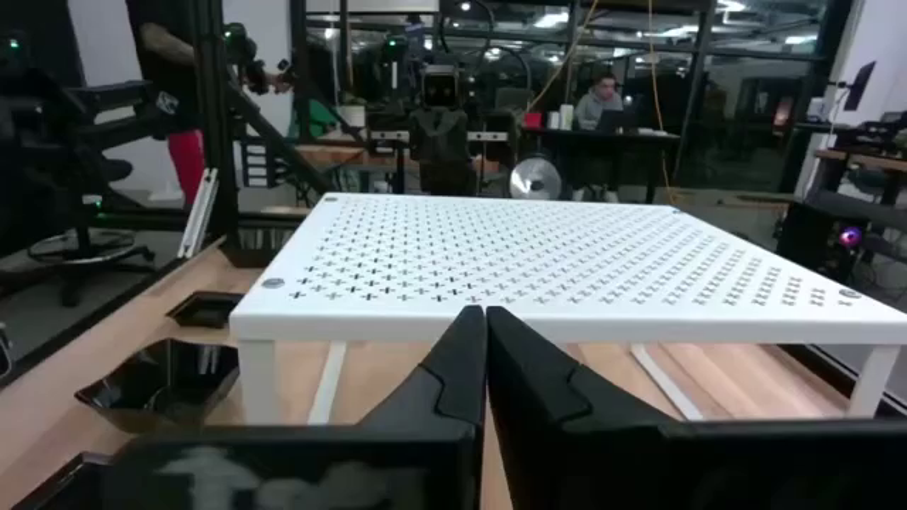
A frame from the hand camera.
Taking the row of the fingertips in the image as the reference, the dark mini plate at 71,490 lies below it.
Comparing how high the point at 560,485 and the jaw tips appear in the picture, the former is lower.
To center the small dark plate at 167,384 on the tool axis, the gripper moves 9 inches to the left and 7 inches down.
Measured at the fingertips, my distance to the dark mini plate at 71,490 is 12 inches.
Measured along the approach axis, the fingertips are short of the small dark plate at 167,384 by 8 inches.
